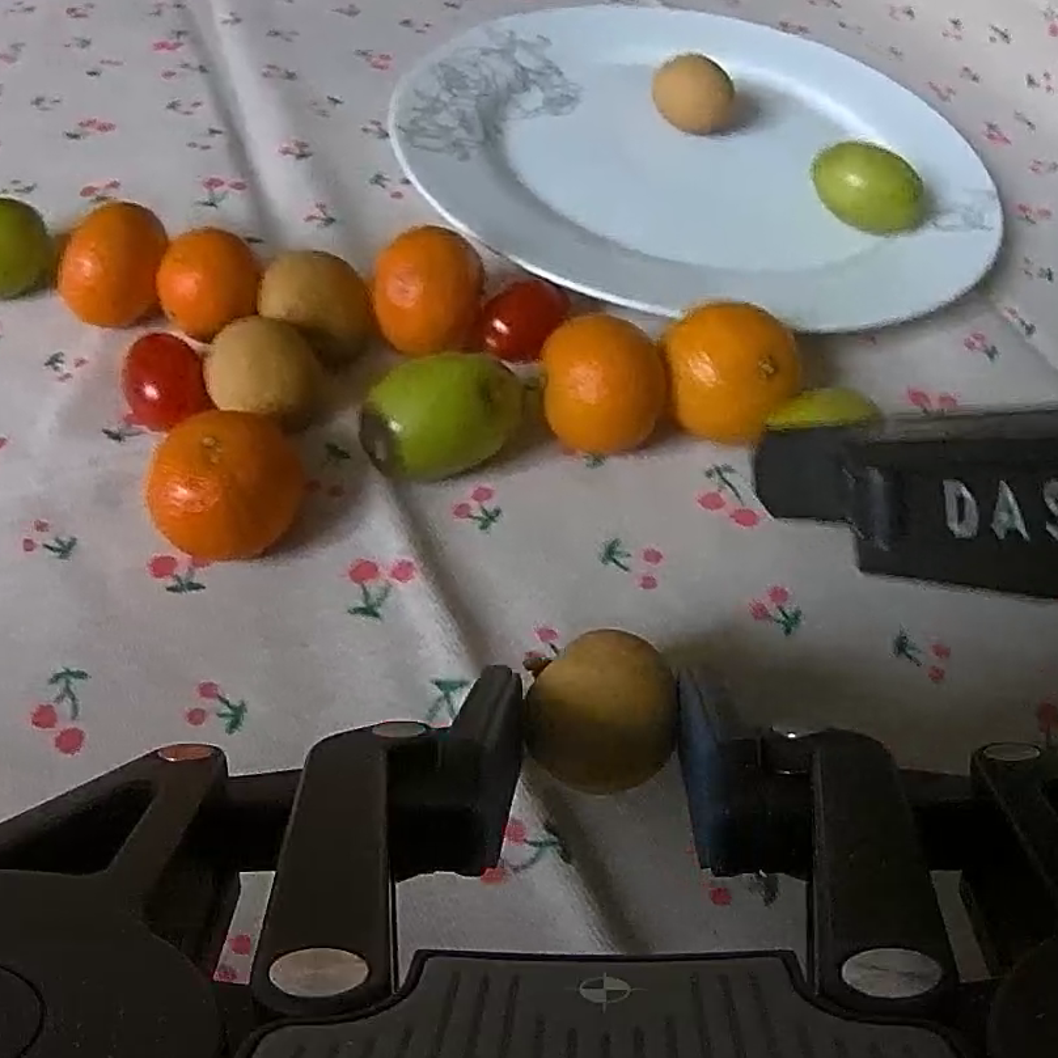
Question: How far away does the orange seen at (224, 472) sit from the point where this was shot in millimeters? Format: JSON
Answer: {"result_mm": 181}

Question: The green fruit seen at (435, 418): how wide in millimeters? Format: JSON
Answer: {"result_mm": 34}

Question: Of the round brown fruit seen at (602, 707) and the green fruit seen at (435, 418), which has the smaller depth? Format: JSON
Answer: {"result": "round brown fruit"}

